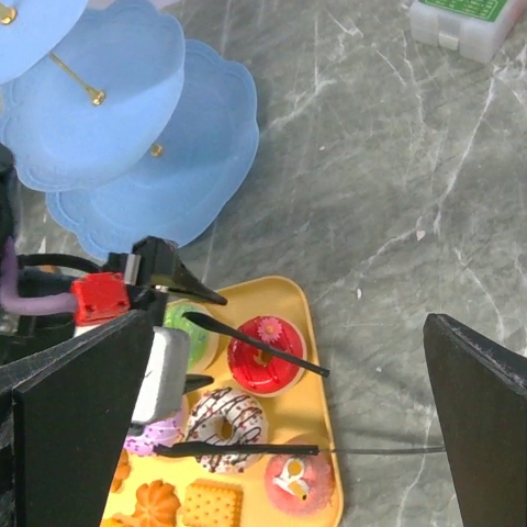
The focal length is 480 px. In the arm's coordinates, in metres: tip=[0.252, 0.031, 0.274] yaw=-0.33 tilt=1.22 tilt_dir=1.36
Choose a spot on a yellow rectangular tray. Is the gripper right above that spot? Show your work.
Yellow rectangular tray: at (268, 295)
Where the gripper would land: (396, 385)
Gap right in the picture ≈ -0.112 m
Gap up in the picture ≈ 0.082 m
Picture right, in the arm's axes = (cos(yaw), sin(yaw)) = (cos(-0.33), sin(-0.33)) = (0.946, -0.324)
Picture up, in the arm's axes = (-sin(yaw), cos(yaw)) = (0.324, 0.946)
Move = gap right * picture right + gap up * picture up = -0.112 * (0.946, -0.324) + 0.082 * (0.324, 0.946) = (-0.079, 0.114) m
New position = tip + move = (0.252, 0.031) + (-0.079, 0.114) = (0.173, 0.145) m
Length of the move = sqrt((-0.079)^2 + 0.114^2) = 0.139 m
Lined up (within 0.02 m)? 0.139 >= 0.02, so no
